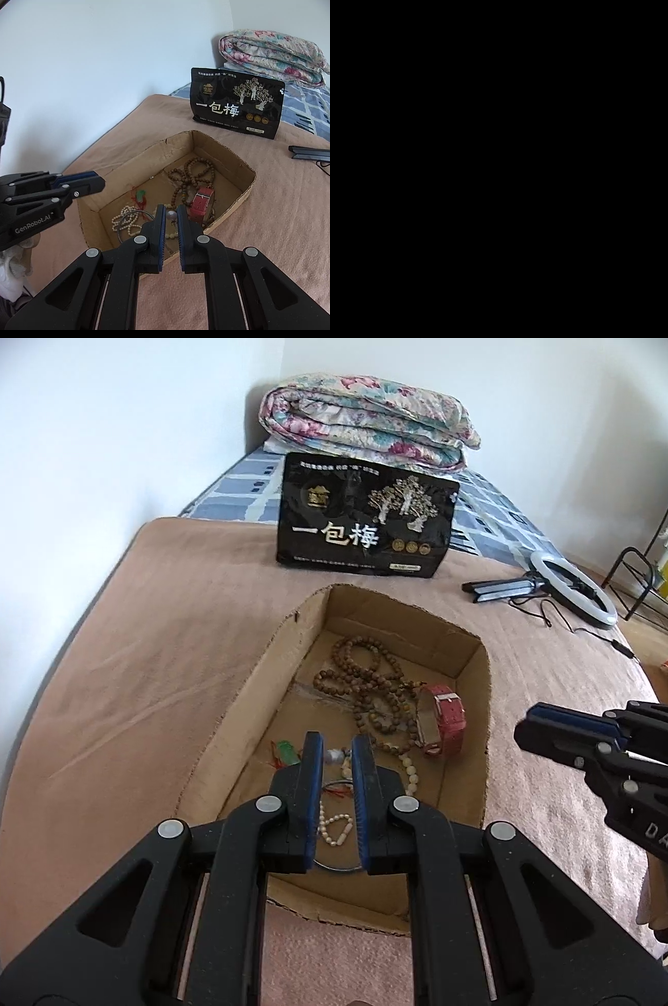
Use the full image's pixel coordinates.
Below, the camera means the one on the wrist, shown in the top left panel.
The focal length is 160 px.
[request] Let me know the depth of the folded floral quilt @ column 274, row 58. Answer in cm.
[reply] 60.1cm.
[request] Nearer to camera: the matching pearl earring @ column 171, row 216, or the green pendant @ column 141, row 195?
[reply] The matching pearl earring.
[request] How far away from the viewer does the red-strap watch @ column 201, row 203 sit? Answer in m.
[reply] 0.194m.
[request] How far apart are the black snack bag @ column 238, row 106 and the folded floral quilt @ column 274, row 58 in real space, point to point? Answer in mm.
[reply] 739mm.
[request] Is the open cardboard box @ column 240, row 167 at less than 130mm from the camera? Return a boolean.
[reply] False
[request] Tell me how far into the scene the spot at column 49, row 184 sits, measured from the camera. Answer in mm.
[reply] 139mm.
